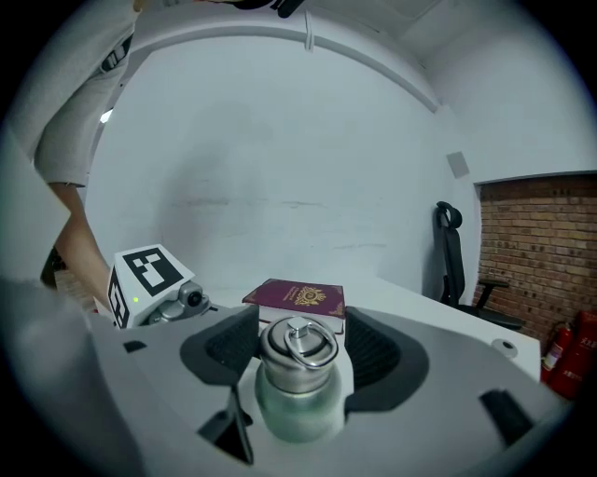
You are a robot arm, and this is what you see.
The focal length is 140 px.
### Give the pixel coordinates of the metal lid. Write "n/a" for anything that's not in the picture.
(299, 347)

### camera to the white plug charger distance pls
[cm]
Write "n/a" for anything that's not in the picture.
n/a

